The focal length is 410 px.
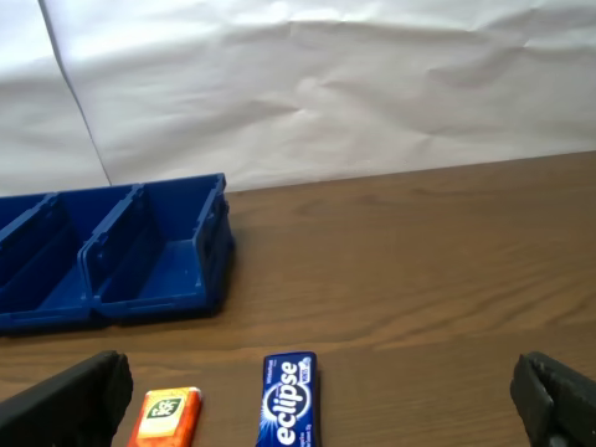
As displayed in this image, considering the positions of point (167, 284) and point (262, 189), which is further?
point (262, 189)

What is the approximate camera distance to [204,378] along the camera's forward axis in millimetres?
321

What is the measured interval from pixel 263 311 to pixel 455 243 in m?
0.218

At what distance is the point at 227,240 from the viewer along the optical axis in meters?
0.451

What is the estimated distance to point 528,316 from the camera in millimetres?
326

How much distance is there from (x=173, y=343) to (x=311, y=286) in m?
0.136

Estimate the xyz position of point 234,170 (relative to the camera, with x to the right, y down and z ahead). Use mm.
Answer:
(-93, -78, 612)

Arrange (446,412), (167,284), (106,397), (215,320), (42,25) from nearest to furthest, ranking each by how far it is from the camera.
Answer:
(106,397) → (446,412) → (215,320) → (167,284) → (42,25)

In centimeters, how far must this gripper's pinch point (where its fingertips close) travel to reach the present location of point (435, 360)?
23.6

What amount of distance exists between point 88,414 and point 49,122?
59.6cm

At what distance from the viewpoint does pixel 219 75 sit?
544 millimetres

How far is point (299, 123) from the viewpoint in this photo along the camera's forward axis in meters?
0.577

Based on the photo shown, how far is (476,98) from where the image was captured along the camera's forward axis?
56.0cm

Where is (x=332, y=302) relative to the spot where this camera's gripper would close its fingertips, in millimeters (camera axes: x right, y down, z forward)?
(25, 42, 279)

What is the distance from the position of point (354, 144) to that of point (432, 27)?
0.600 ft

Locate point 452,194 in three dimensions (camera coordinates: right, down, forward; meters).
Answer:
(0.210, -0.040, 0.537)

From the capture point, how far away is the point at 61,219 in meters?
0.480

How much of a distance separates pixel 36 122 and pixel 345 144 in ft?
1.387

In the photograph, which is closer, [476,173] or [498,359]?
[498,359]

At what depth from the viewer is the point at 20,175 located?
0.615m

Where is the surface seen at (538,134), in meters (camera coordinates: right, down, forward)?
(0.364, -0.134, 0.588)

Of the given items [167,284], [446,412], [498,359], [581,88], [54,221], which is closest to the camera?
[446,412]

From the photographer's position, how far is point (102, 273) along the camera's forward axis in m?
0.370

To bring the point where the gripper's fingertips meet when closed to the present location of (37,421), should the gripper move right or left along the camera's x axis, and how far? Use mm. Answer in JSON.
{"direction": "left", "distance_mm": 51}

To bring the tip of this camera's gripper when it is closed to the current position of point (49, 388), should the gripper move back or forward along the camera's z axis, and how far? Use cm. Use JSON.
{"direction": "back", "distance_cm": 2.4}

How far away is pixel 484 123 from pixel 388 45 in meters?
0.187

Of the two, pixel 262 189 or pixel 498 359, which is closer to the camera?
pixel 498 359
